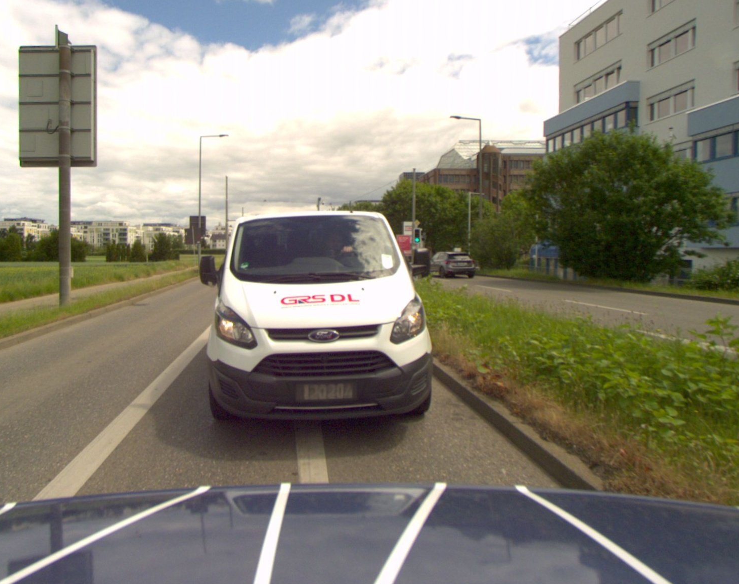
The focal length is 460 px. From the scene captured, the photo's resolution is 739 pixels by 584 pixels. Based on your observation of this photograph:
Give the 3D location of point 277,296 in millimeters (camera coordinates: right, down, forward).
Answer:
(-793, 39, 3717)

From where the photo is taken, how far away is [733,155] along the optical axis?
1107 inches

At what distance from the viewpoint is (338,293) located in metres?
3.89

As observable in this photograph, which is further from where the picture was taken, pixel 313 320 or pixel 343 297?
pixel 343 297

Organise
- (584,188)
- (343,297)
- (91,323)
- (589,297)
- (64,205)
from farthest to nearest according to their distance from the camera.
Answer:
(584,188)
(589,297)
(64,205)
(91,323)
(343,297)

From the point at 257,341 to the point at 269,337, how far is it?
101 mm

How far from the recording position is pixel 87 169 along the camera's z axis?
11.6 m

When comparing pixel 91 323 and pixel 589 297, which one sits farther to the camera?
pixel 589 297

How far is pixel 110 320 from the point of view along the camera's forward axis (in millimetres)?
10478

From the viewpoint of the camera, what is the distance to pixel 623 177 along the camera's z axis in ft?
70.2

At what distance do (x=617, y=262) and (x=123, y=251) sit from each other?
7420 centimetres

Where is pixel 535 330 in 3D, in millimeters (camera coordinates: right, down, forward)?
(2257, 520, 7213)

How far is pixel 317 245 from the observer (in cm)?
449

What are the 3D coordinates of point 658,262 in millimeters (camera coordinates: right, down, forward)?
(10544, -1222, 19675)

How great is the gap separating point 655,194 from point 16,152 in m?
20.4

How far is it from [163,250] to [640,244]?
61913mm

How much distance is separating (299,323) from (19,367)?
5524 mm

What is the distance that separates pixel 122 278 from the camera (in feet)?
105

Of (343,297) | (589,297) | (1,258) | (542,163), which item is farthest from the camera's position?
(1,258)

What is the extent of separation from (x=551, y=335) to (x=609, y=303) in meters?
8.87

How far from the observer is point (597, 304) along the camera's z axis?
14636 mm

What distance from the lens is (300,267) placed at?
5.37 meters

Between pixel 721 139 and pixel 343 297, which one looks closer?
pixel 343 297
